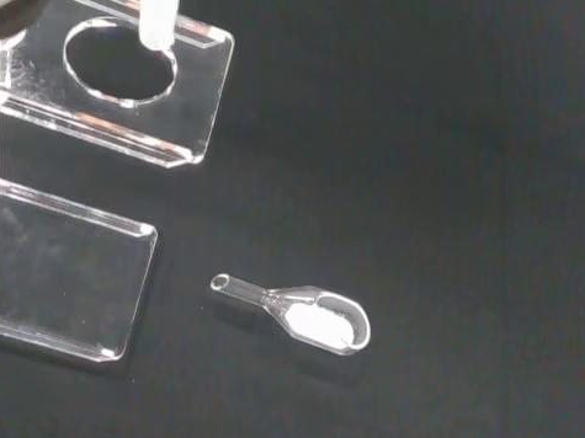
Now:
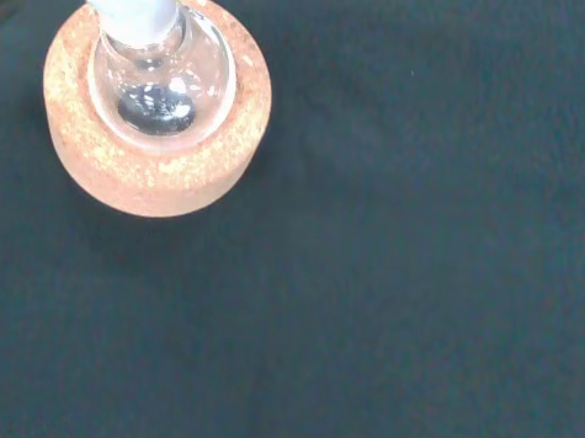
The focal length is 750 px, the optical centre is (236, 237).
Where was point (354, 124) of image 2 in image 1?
out of view
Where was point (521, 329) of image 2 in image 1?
out of view
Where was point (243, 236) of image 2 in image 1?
out of view
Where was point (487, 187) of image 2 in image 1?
out of view
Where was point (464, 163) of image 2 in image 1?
out of view
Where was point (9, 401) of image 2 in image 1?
out of view
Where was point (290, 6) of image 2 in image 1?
out of view
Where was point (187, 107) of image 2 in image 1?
out of view
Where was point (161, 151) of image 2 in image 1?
out of view
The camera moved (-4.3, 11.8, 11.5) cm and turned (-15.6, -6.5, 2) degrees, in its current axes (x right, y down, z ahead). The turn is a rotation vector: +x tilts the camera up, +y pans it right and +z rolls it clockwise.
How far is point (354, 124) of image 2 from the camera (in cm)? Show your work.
Match in image 1: out of view, so can't triangulate
Depth by eye ≈ 30.2 cm
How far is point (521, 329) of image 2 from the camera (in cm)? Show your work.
Match in image 1: out of view, so can't triangulate
Depth by eye ≈ 29.1 cm
